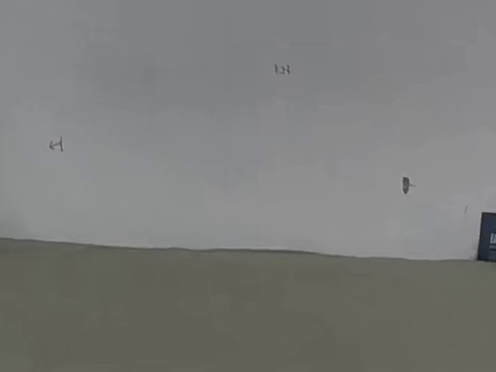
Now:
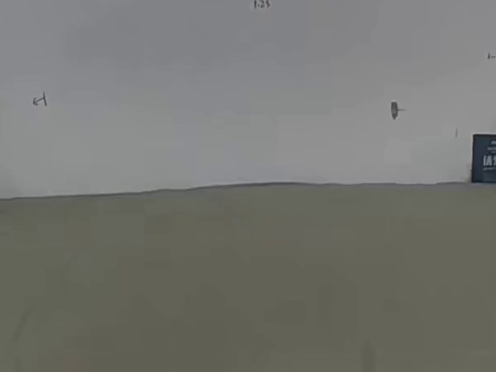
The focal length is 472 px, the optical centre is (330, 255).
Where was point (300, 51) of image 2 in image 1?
[317, 121]
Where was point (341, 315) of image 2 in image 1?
out of view
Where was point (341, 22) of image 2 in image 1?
[359, 95]
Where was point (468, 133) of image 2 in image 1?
[476, 211]
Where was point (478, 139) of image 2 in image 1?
[486, 217]
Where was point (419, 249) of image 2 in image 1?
[425, 331]
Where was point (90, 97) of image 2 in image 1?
[108, 147]
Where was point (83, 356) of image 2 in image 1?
out of view
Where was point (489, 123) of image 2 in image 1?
out of view
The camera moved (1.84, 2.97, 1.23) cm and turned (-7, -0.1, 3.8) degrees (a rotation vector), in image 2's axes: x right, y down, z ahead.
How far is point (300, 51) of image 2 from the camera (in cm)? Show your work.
Same point in image 1: (317, 121)
Lens distortion: too large to triangulate
Depth: about 113.7 cm
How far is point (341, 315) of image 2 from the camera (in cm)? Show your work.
Same point in image 1: out of view, so can't triangulate
Depth: about 53.9 cm
